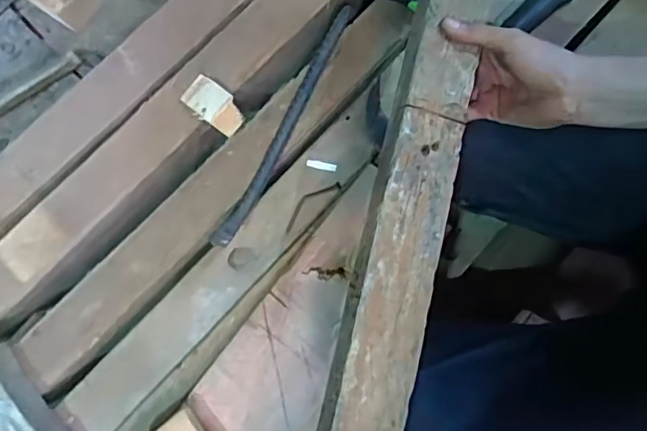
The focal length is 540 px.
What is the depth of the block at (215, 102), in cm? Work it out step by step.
Edge pixels: (188, 87), (241, 126)
Real span ≈ 8.2 cm
Span in pixels = √((241 − 188)² + (126 − 87)²) = 66 px
Distance = focal length × real span ÷ span in pixels = 540 × 8.2 ÷ 66 = 67.1 cm
